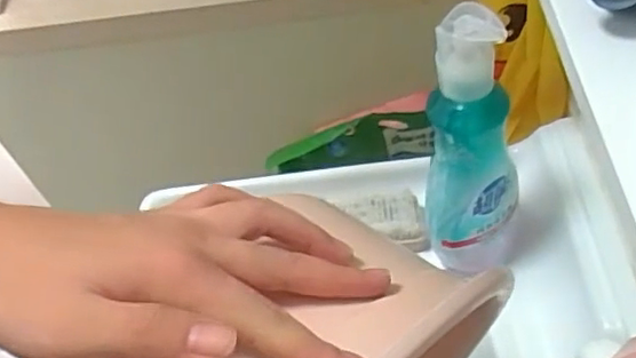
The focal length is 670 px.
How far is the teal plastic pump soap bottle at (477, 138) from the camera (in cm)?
57.8
